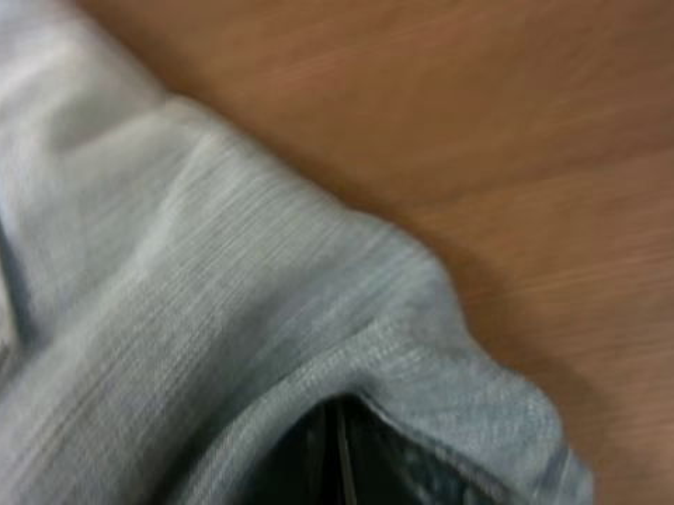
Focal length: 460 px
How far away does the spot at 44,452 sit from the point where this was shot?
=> Around 4.4 inches.
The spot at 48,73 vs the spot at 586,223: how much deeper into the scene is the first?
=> The spot at 48,73 is 1.7 inches farther back.
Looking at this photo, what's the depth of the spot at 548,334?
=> The depth is 4.1 inches.
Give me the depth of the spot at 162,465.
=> Somewhere near 4.3 inches.
